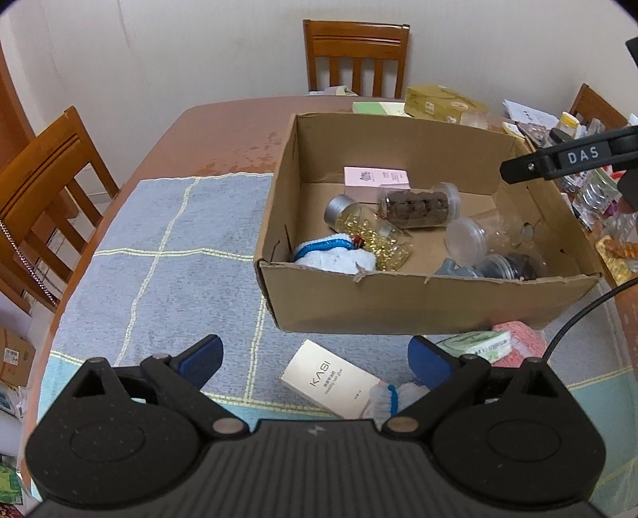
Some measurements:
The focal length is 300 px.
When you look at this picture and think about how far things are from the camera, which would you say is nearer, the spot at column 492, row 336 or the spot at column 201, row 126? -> spot at column 492, row 336
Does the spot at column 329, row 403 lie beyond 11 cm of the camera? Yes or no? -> yes
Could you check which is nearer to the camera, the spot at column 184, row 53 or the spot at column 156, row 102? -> spot at column 184, row 53
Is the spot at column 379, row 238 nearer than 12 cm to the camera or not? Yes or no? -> no
